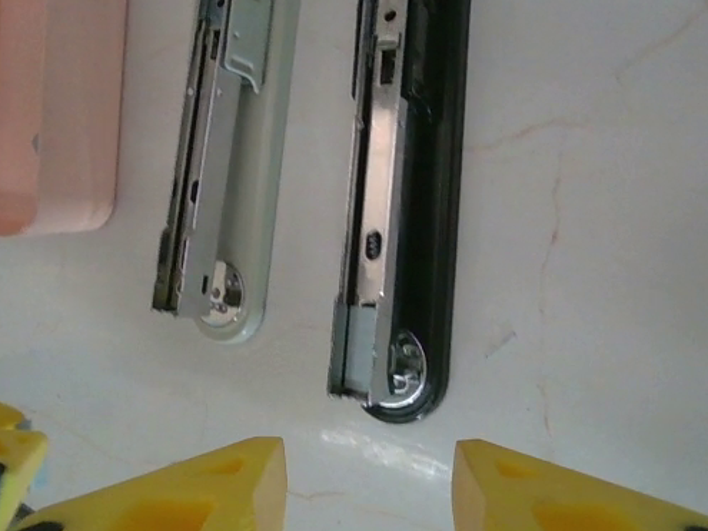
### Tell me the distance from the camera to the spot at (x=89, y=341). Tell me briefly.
29.1 centimeters or so.

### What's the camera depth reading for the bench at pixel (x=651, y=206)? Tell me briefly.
Close to 15.8 centimeters.

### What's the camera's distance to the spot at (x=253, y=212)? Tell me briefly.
22.4 centimeters or so.

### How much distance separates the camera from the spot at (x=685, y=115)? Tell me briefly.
It's roughly 15.4 centimeters from the lens.

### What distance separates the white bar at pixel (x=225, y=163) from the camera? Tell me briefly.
It's about 21.4 centimeters away.

